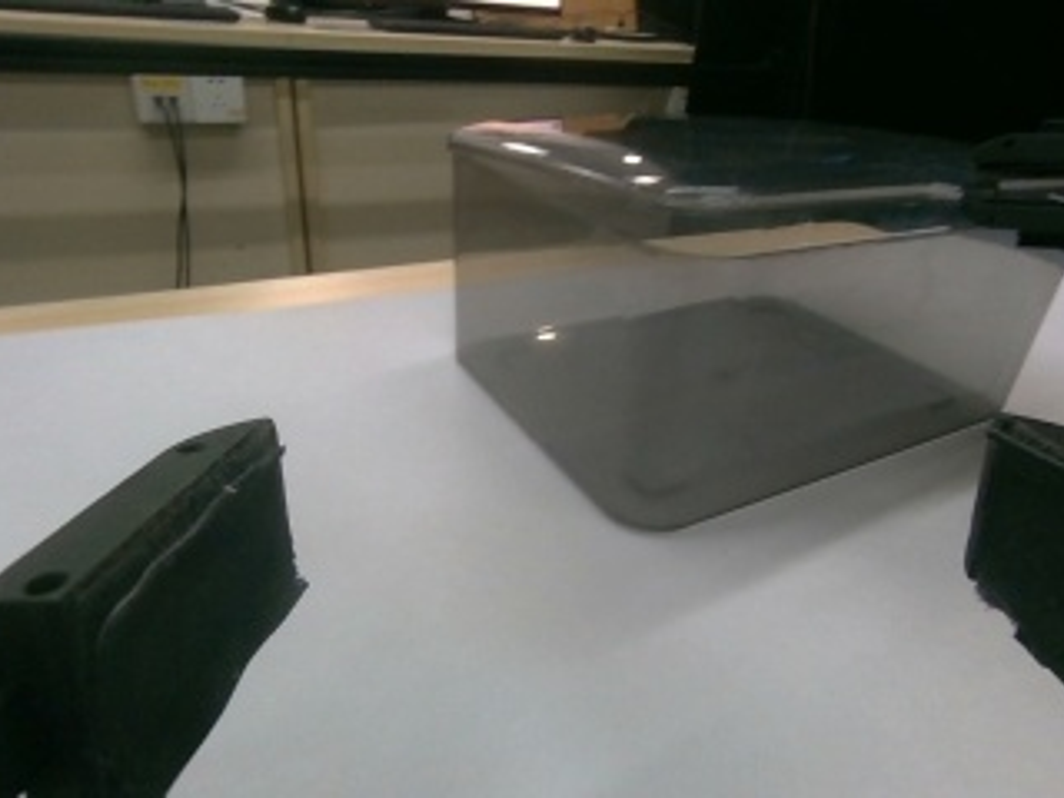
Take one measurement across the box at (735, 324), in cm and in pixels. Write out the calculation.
True span ~ 25.1 cm
Edge pixels: (457, 324), (1039, 324)
Span in the image = 1039 - 457 = 582 px
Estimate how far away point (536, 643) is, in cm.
20.1
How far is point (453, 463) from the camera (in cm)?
27.2
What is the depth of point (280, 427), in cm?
28.5
